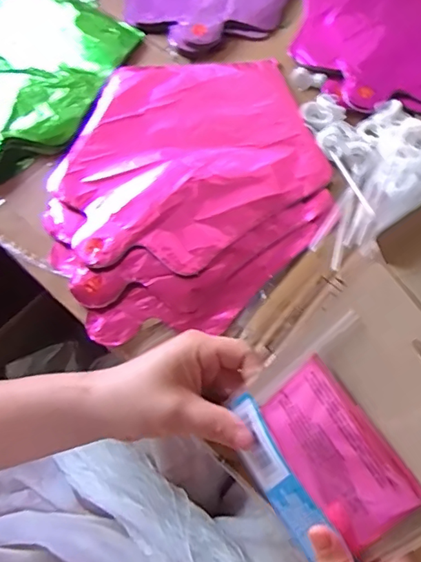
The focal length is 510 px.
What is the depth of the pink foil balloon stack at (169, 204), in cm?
45.9
